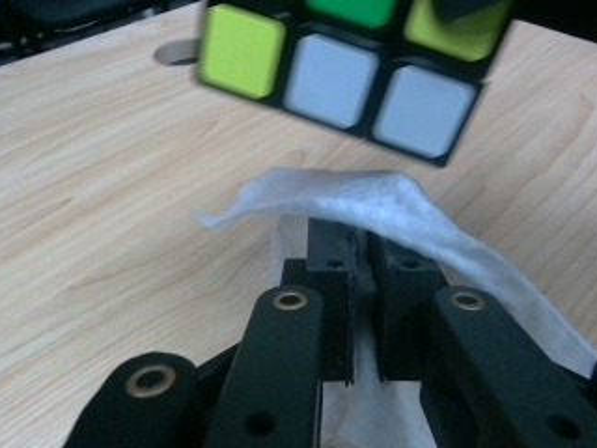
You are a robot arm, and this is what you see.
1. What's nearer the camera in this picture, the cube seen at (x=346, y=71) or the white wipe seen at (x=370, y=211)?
the cube
